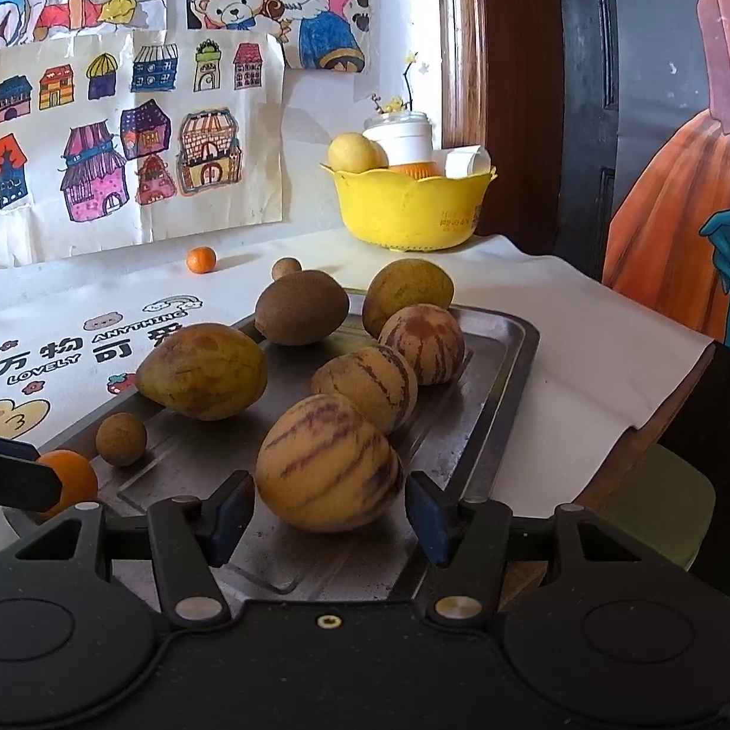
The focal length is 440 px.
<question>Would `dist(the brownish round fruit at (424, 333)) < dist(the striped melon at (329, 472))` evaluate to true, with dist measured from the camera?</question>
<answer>no</answer>
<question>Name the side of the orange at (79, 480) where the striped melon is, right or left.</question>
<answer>right</answer>
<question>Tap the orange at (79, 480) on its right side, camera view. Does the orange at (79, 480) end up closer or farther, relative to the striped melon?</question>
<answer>farther</answer>
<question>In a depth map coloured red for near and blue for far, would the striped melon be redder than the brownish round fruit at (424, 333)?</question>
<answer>yes</answer>
